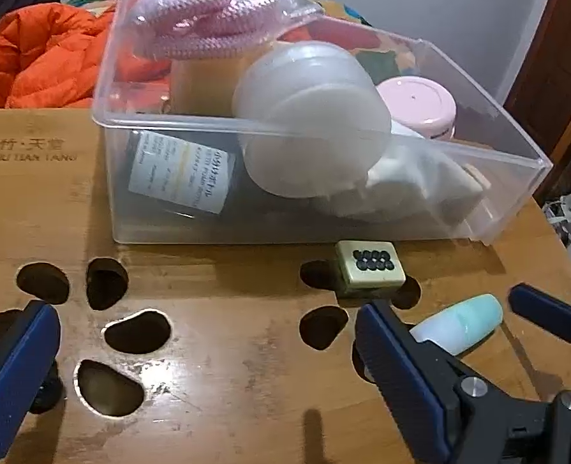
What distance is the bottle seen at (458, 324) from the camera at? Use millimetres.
186

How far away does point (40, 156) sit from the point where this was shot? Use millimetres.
187

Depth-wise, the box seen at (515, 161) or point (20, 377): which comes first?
point (20, 377)

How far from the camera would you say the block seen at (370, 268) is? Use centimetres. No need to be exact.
19

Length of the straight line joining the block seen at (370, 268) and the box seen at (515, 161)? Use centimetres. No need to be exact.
11

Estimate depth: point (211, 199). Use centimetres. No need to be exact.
16

